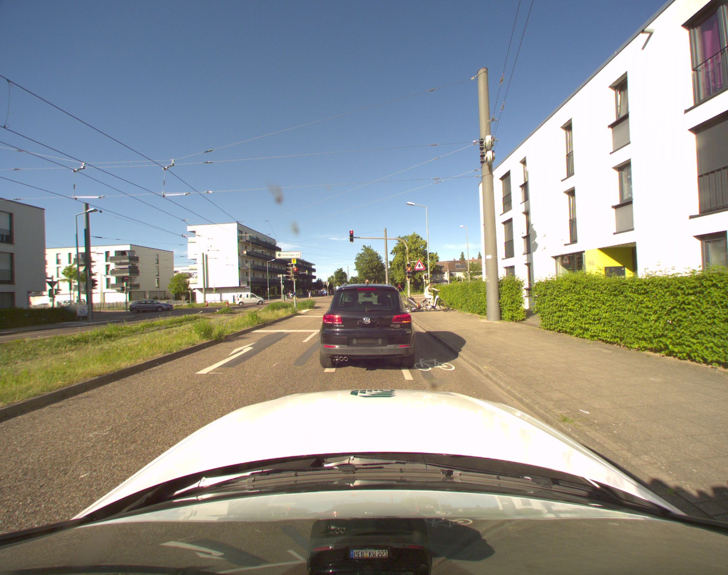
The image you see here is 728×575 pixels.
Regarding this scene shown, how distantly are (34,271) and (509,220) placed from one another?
35.4 metres

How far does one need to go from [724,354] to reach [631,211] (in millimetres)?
6952

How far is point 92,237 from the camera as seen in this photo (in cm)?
2432

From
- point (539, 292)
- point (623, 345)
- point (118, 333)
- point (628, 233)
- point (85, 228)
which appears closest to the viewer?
point (623, 345)

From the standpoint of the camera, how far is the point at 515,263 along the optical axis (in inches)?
634

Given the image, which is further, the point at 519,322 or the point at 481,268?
the point at 481,268

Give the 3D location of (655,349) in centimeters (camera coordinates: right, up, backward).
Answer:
(568, -124, -541)

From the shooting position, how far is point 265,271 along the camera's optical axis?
218 ft

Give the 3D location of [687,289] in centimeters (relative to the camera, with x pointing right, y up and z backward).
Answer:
(523, -5, -447)

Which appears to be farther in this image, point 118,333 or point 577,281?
point 118,333

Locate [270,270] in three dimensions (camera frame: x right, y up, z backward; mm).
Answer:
(-24893, 3922, -68845)

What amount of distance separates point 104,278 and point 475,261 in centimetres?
8206

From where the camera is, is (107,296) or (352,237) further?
(107,296)

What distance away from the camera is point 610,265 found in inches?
407

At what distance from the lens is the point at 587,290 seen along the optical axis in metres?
6.48

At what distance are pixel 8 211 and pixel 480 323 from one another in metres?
32.8

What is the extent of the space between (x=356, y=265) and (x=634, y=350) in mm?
65943

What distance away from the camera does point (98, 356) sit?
6.30 m

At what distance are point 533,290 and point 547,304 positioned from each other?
2.67 feet

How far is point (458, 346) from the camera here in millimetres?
6596

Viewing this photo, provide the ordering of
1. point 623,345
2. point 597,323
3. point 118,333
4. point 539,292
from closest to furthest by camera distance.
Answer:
point 623,345, point 597,323, point 539,292, point 118,333

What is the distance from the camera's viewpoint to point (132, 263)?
196ft

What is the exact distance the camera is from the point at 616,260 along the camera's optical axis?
10.4m
